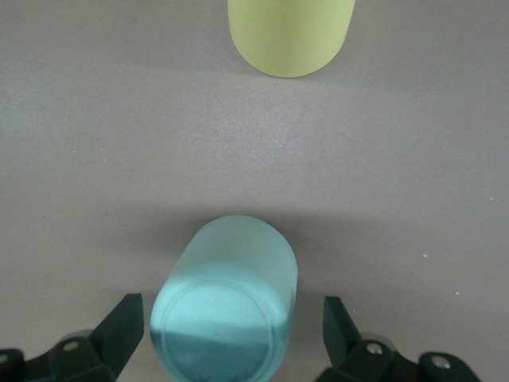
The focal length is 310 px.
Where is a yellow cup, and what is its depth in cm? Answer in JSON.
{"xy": [289, 39], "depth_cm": 15.6}
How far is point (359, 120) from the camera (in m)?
0.196
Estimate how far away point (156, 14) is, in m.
0.200
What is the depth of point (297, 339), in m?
0.201
